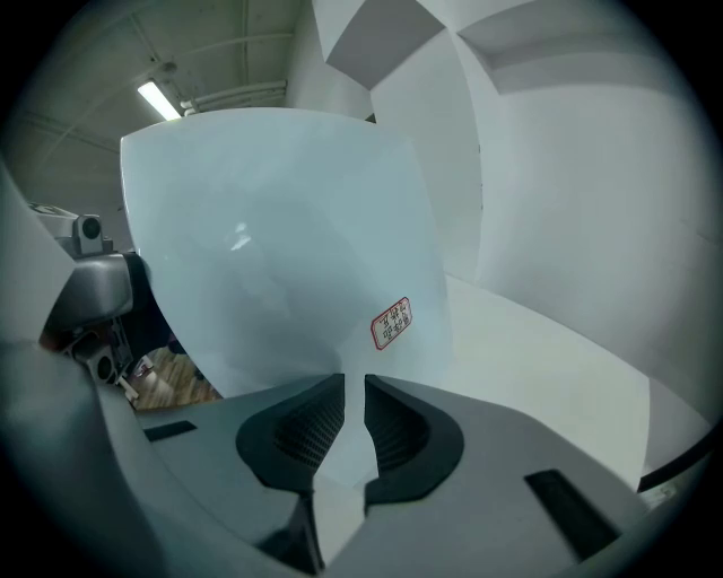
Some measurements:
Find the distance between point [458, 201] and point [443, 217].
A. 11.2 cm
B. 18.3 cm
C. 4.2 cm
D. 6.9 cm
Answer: D.
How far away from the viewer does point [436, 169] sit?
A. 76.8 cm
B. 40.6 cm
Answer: B.
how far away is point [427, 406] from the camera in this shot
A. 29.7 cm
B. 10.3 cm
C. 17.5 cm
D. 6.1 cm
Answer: D.
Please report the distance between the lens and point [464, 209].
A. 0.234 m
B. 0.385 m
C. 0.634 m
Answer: B.
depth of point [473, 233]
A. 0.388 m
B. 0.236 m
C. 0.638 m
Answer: A.
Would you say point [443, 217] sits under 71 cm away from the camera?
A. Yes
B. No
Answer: A.
